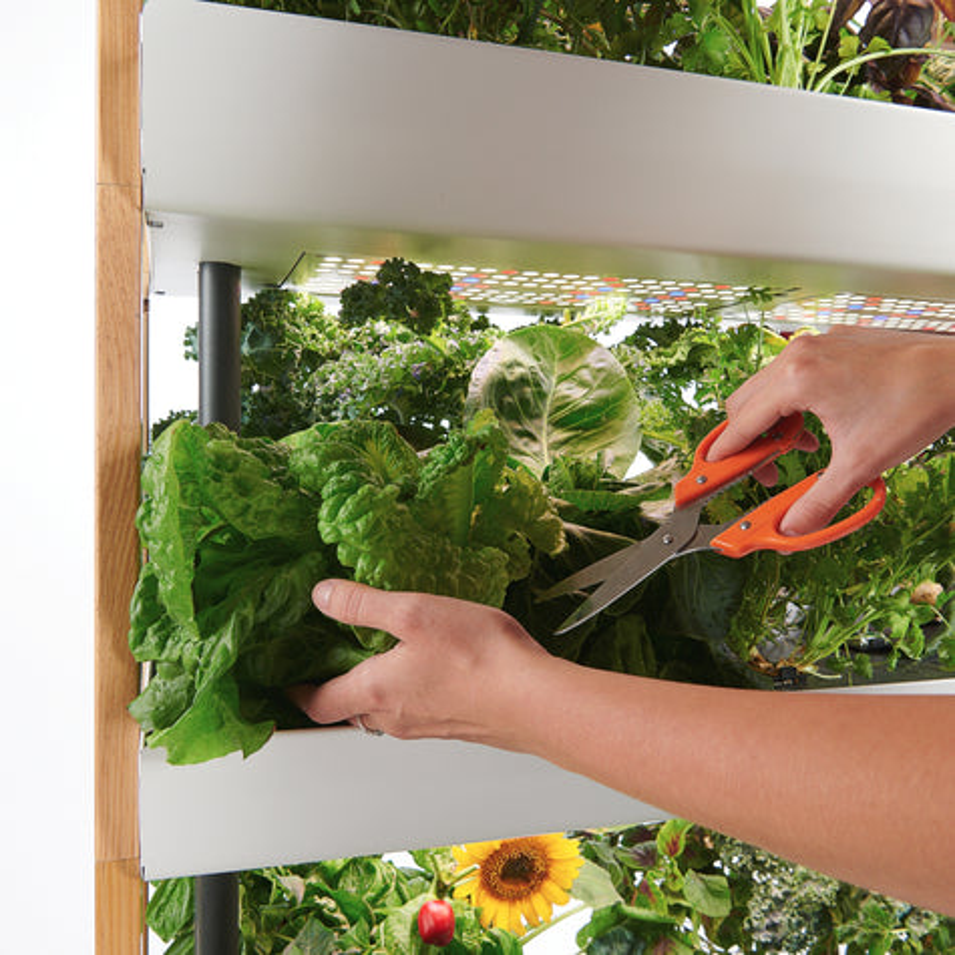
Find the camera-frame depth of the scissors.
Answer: 0.819m
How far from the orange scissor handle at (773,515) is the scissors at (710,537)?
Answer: 0.036m
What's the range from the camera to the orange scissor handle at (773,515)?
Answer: 0.816m
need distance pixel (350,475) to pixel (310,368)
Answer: 0.222m
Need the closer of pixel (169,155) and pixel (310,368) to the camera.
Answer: pixel (169,155)
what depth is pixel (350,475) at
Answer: 0.757m
